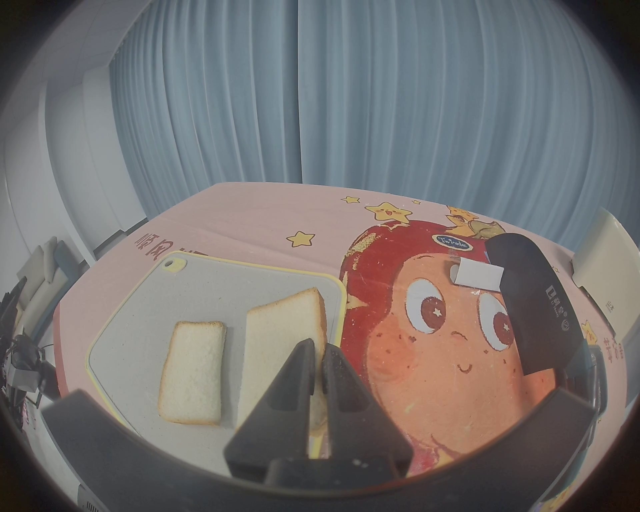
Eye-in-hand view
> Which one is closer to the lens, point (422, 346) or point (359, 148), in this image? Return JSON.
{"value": "point (422, 346)"}
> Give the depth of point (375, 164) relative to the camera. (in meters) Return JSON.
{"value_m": 0.77}
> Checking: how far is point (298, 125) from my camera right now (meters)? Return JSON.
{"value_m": 0.75}
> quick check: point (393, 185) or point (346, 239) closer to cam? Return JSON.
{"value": "point (346, 239)"}
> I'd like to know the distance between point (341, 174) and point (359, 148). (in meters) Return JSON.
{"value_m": 0.16}
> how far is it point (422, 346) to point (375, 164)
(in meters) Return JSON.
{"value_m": 0.87}
